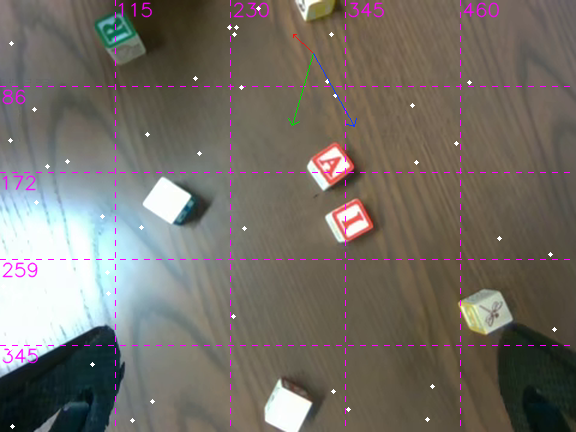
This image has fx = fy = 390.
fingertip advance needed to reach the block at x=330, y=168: 0.27 metres.
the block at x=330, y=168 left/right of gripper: Right.
